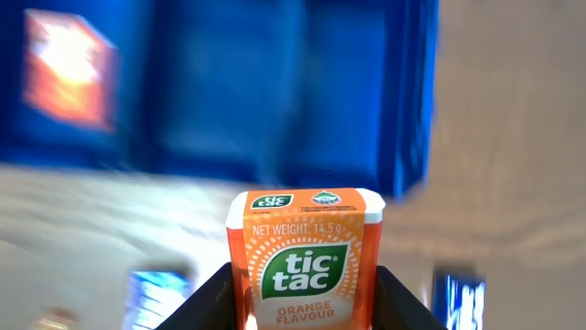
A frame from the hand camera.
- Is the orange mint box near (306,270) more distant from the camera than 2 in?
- yes
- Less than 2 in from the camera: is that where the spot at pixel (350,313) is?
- no
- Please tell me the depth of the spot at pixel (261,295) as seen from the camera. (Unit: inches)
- 3.2 in
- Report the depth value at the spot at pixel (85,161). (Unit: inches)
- 9.6 in
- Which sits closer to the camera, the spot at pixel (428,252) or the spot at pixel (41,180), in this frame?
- the spot at pixel (41,180)
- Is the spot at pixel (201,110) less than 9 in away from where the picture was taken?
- no
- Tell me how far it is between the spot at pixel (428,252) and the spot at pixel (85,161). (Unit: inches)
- 11.6 in
